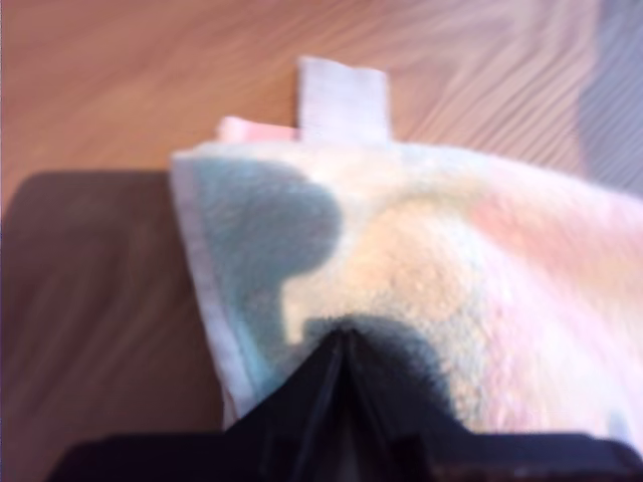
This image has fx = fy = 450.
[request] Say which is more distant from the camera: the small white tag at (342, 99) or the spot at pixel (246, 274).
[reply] The small white tag at (342, 99) is the farther one.
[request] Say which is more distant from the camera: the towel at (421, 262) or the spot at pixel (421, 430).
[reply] The towel at (421, 262) is the farther one.
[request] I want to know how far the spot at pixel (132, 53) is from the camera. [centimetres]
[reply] 14.5 centimetres.
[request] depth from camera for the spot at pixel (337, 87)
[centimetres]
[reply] It's roughly 15.5 centimetres from the lens.
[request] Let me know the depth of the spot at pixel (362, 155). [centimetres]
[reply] It's 14.2 centimetres away.
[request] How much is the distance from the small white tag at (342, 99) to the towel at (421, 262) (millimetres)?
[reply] Best guess: 62 millimetres.
